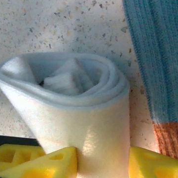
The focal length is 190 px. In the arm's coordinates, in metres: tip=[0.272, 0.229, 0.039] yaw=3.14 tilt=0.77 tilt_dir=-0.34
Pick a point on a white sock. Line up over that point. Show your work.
White sock: at (74, 98)
Where the gripper would land: (102, 157)
Offset right in the picture ≈ -0.005 m
Offset up in the picture ≈ 0.031 m
Picture right, in the arm's axes = (cos(yaw), sin(yaw)) = (cos(3.14), sin(3.14)) = (-1.000, 0.002)
Picture up, in the arm's axes = (-sin(yaw), cos(yaw)) = (-0.002, -1.000)
Move = offset right × picture right + offset up × picture up = -0.005 × (-1.000, 0.002) + 0.031 × (-0.002, -1.000) = (0.005, -0.031) m
New position = tip + move = (0.272, 0.229) + (0.005, -0.031) = (0.277, 0.198) m
Length of the move = √(0.005² + (-0.031)²) = 0.031 m
Lined up already (within 0.02 m)? 0.031 ≥ 0.02, so no
